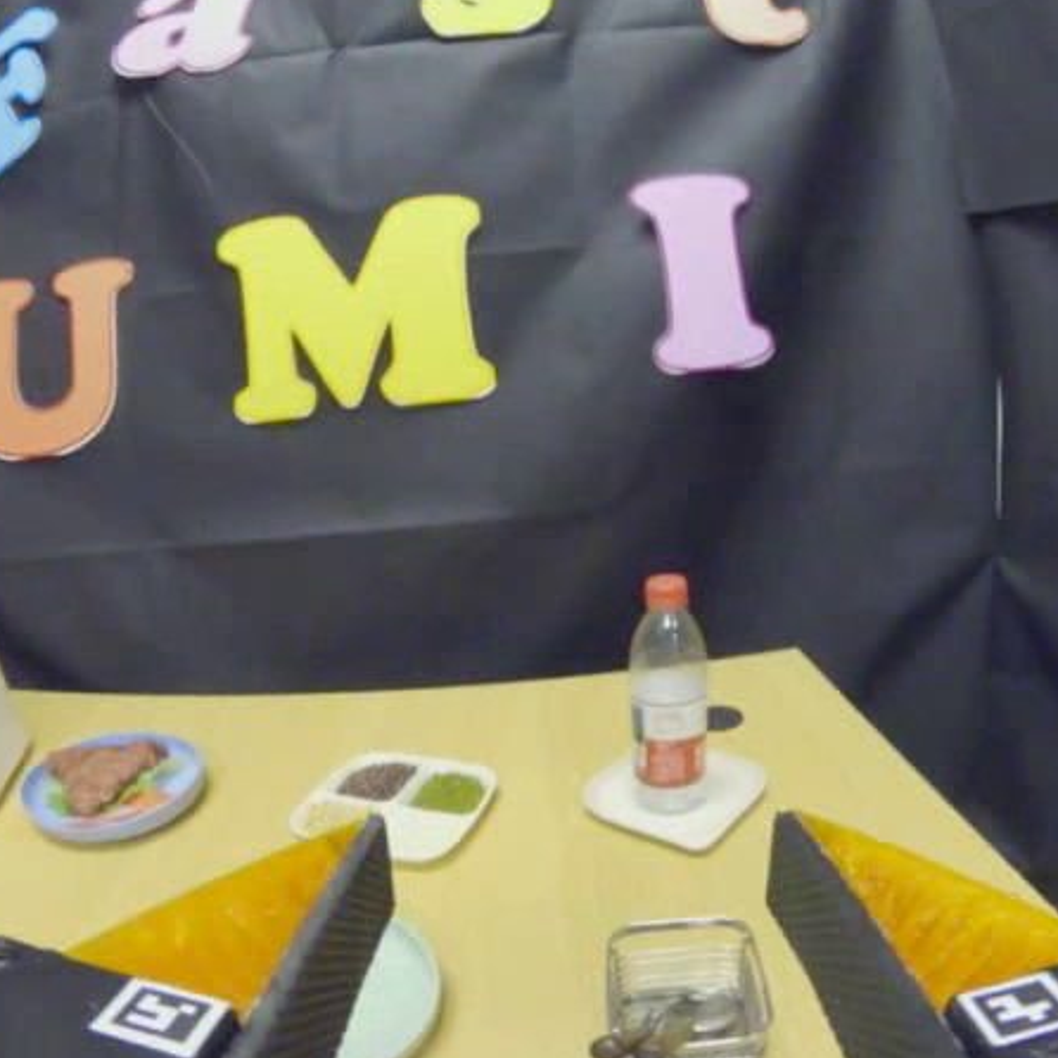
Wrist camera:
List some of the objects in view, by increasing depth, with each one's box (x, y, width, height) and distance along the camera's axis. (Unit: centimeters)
white divided sauce dish: [289, 752, 209, 114], 55.2 cm
plastic bottle: [629, 574, 78, 240], 55.6 cm
cooked meat: [50, 738, 111, 78], 56.2 cm
blue plate: [19, 733, 187, 112], 61.0 cm
white square plate: [584, 747, 182, 107], 61.1 cm
yellow letter: [218, 195, 278, 230], 93.0 cm

